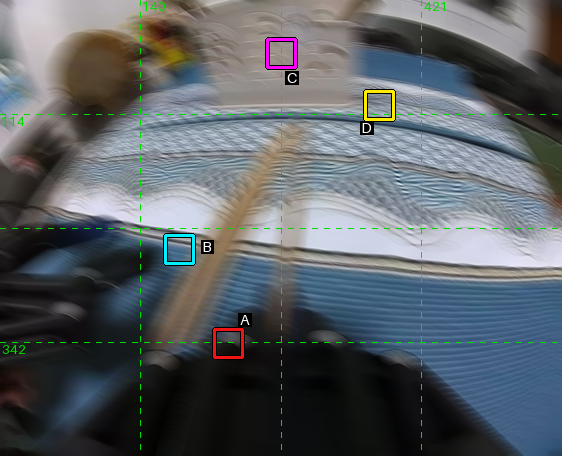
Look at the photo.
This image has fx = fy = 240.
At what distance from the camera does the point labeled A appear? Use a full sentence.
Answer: The distance from the camera to the point labeled A is 0.075 meters.
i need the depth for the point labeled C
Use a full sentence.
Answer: The camera depth at the point labeled C is 0.205 meters.
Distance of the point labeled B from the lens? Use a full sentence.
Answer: The distance from the camera to the point labeled B is 0.165 meters.
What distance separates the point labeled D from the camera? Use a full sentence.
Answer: The range from the camera to the point labeled D is 0.247 meters.
